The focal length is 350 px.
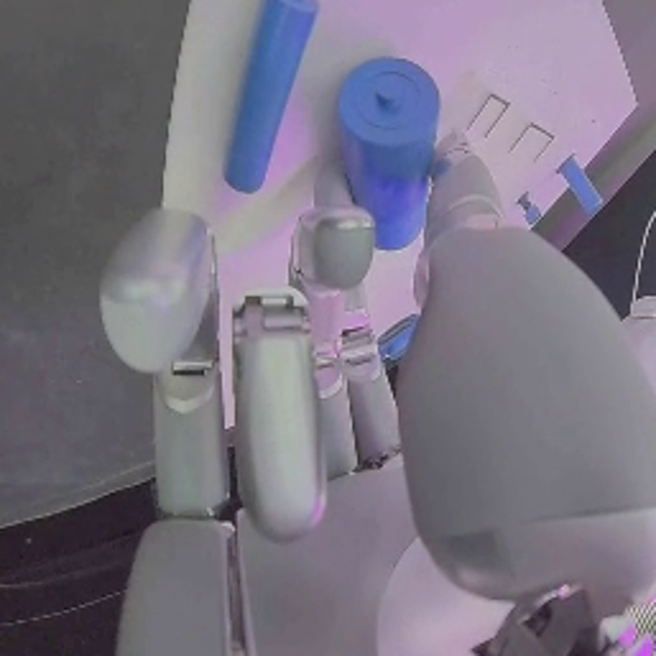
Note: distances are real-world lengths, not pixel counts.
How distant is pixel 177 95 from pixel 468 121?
0.373 feet

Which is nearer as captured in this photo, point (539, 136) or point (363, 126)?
point (363, 126)

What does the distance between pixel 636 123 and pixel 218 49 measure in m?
0.457

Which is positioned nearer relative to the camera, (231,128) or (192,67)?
(192,67)

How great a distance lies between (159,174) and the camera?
108 millimetres

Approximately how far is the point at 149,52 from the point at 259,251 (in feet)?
0.293

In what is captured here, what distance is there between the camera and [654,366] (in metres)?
0.271

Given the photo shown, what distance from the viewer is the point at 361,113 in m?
0.101

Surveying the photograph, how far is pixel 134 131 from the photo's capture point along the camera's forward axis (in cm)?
9.1

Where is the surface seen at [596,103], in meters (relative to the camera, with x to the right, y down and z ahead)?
(0.200, -0.135, 0.183)

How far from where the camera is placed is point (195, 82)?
3.32 inches

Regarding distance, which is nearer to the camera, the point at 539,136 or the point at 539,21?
the point at 539,21

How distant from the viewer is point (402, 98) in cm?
9.9

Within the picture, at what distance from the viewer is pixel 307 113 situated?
10.9cm

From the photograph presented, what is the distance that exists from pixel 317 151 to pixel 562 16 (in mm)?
130

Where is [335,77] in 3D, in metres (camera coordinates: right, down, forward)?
(0.000, -0.065, 0.102)

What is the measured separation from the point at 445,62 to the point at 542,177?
0.179 metres

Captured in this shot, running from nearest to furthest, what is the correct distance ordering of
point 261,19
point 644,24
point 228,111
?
point 261,19 → point 228,111 → point 644,24

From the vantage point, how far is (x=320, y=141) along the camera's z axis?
0.122m

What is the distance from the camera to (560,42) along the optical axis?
4.75 inches

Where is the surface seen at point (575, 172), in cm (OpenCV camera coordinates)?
(19.7, -9.8, 21.5)

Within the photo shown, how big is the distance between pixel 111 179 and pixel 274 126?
0.058m

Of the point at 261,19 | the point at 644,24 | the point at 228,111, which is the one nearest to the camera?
the point at 261,19
